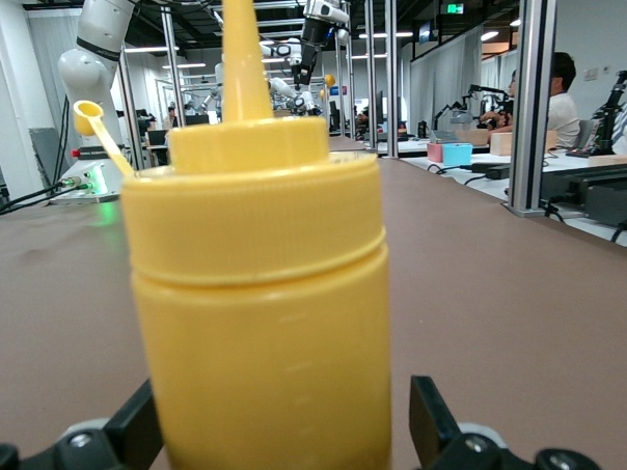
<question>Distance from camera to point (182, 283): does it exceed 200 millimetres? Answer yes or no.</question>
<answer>no</answer>
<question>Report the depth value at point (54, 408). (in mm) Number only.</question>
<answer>267</answer>
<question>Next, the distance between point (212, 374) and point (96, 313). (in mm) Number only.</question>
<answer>379</answer>
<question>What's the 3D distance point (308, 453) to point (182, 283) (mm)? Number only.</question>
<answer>51</answer>
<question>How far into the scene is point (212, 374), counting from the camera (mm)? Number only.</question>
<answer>88</answer>
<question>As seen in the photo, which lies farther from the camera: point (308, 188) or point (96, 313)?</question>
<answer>point (96, 313)</answer>
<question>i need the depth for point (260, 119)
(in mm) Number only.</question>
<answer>92</answer>
